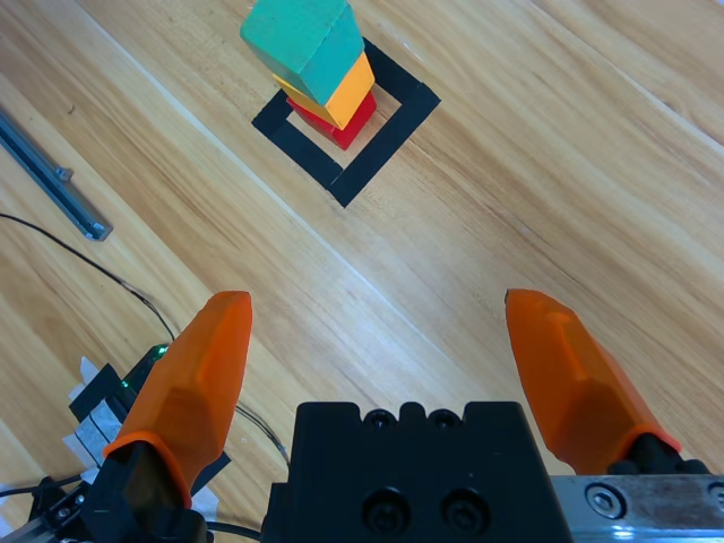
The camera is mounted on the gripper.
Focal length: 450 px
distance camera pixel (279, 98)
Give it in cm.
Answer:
33.8 centimeters
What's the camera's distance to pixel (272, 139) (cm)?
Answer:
33.9 centimeters
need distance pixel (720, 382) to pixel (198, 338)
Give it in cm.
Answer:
32.0 centimeters
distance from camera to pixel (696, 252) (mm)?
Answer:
281 millimeters
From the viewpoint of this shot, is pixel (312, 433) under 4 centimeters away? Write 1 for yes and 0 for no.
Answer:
0
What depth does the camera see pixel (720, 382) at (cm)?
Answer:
27.8 centimeters
